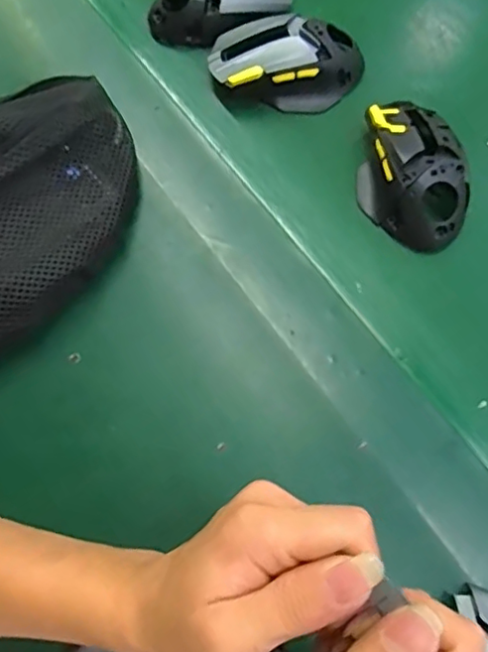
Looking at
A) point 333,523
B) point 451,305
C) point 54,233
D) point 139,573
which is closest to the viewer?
point 333,523

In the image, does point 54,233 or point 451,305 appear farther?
point 451,305

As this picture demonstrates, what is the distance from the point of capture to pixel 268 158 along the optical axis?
1.471 feet

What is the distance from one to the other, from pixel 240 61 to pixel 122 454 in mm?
300

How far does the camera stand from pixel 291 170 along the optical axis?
444 mm

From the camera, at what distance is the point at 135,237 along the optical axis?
1.353ft

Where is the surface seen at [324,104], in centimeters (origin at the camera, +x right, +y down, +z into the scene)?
(6.3, -17.3, 46.1)

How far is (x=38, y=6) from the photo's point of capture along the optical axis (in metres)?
0.483

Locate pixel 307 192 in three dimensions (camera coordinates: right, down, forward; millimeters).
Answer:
(47, -99, 437)

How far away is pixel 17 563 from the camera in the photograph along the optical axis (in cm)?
27.0

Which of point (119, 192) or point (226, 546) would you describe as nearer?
point (226, 546)

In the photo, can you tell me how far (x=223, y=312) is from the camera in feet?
1.297

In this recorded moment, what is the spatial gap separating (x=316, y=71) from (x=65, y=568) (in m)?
0.377

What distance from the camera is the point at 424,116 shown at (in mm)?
436

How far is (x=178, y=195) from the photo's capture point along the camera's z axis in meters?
0.422

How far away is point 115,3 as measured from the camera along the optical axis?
0.498 metres

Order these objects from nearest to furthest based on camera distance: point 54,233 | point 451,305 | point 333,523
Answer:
point 333,523
point 54,233
point 451,305

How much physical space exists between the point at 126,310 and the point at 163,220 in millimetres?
71

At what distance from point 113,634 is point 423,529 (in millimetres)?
192

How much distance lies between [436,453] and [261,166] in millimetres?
240

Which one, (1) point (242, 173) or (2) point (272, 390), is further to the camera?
(1) point (242, 173)

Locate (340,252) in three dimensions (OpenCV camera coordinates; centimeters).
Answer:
(6.9, -5.2, 42.0)

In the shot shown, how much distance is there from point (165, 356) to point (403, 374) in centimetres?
15.5
